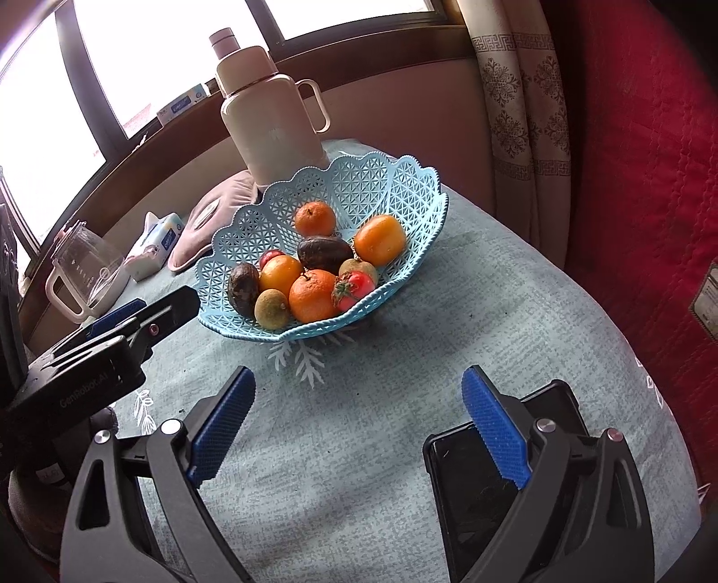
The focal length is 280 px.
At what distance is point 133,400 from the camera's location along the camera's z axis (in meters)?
0.210

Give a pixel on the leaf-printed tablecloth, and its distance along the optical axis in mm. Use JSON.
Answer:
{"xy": [449, 359], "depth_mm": 148}

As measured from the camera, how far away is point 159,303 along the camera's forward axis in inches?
4.54

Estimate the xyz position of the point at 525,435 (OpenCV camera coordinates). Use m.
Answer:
(0.051, 0.043, 0.064)

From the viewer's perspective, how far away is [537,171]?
645 millimetres

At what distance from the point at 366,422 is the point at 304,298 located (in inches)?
3.46

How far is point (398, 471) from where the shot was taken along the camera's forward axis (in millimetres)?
117

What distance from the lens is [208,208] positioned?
362 mm

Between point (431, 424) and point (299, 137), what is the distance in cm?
38.3

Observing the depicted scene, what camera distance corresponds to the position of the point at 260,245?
27.0cm

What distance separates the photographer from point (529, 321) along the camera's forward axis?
0.464 ft

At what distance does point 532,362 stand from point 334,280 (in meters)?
0.134

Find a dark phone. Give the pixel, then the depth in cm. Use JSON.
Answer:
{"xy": [476, 485], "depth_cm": 9.3}

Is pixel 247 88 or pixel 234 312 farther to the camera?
pixel 247 88

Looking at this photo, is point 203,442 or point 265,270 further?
point 265,270

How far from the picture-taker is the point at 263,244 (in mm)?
272

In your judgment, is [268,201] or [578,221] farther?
[578,221]

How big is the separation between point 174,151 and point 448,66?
2.438 ft

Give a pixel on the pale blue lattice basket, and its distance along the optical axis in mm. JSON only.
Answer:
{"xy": [404, 189], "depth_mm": 231}

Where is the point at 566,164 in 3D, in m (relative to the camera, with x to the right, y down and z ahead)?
(0.629, -0.389, 0.577)

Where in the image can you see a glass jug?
[88,274]
